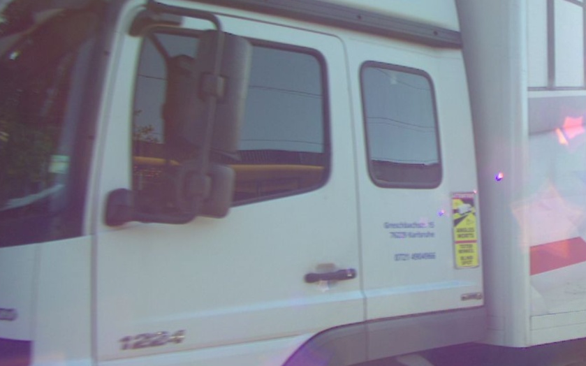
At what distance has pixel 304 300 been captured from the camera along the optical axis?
112 inches

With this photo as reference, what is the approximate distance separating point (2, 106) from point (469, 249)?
9.06ft

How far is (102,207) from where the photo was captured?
2.45 metres

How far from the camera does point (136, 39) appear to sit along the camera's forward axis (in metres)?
2.64

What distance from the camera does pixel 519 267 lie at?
136 inches

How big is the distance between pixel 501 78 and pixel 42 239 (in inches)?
94.1

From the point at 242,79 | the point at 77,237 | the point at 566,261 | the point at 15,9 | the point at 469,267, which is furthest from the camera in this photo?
the point at 566,261

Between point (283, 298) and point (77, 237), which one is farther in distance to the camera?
point (283, 298)

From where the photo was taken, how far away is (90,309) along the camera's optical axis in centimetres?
239

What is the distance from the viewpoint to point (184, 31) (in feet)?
8.87

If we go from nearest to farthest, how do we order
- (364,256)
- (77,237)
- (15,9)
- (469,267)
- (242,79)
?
(77,237), (242,79), (15,9), (364,256), (469,267)

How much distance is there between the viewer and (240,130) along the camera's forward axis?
2.61 meters

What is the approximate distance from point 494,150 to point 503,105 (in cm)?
23

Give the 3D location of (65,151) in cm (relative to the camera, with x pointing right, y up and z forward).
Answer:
(-79, 10, 256)

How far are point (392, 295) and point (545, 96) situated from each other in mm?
1394

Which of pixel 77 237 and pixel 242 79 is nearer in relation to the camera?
pixel 77 237

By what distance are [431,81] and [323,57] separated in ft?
2.27

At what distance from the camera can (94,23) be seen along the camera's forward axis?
2.69m

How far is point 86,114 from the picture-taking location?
247 centimetres

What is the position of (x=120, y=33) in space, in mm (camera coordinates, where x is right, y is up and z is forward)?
(-589, 493, 2540)

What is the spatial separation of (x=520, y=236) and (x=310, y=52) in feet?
4.73

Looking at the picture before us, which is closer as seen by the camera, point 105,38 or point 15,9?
point 105,38

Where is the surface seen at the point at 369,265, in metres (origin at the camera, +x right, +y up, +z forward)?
(0.34, -0.36, 3.06)
